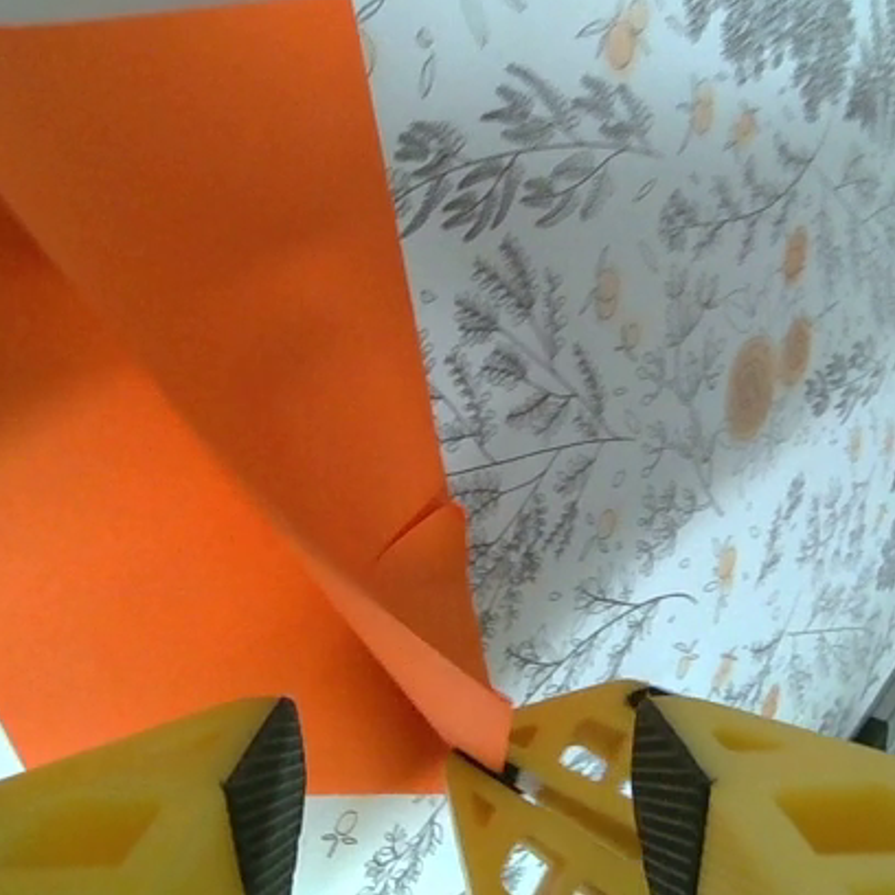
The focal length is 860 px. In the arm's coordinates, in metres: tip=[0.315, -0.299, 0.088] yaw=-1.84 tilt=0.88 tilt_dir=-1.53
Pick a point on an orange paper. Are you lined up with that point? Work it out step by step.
Orange paper: at (80, 266)
Spot straight below the gripper: (142, 577)
Error right in the image: about -0.007 m
Error up in the image: about 0.050 m
Image right, in the arm's axes = (cos(yaw), sin(yaw)) = (cos(-1.84), sin(-1.84)) = (-0.266, -0.964)
Image up, in the arm's axes = (-sin(yaw), cos(yaw)) = (0.964, -0.266)
Move = error right * image right + error up * image up = -0.007 * (-0.266, -0.964) + 0.050 * (0.964, -0.266) = (0.050, -0.007) m
Goal = tip + move = (0.315, -0.299) + (0.050, -0.007) = (0.365, -0.306) m
Distance to move = sqrt(0.050^2 + (-0.007)^2) = 0.050 m
Lined up (within 0.02 m)? 0.050 >= 0.02, so no
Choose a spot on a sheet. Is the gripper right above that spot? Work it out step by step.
Sheet: at (689, 130)
Spot straight below the gripper: (142, 577)
Error right in the image: about 0.177 m
Error up in the image: about 0.083 m
Image right, in the arm's axes = (cos(yaw), sin(yaw)) = (cos(-1.84), sin(-1.84)) = (-0.266, -0.964)
Image up, in the arm's axes = (-sin(yaw), cos(yaw)) = (0.964, -0.266)
Move = error right * image right + error up * image up = 0.177 * (-0.266, -0.964) + 0.083 * (0.964, -0.266) = (0.033, -0.193) m
Goal = tip + move = (0.315, -0.299) + (0.033, -0.193) = (0.348, -0.492) m
Distance to move = sqrt(0.033^2 + (-0.193)^2) = 0.196 m
Lined up (within 0.02 m)? 0.196 >= 0.02, so no
